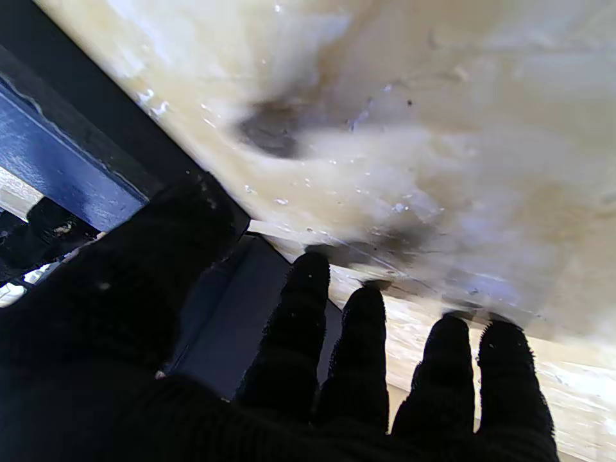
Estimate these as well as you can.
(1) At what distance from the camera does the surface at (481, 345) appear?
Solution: 13.1 cm
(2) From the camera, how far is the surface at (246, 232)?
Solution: 18.8 cm
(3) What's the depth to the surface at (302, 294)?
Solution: 13.4 cm
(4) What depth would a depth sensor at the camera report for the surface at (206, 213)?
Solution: 8.6 cm
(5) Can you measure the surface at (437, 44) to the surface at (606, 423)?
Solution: 25.7 cm
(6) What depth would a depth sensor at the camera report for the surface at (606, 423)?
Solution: 19.6 cm
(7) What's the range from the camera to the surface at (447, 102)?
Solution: 6.8 cm
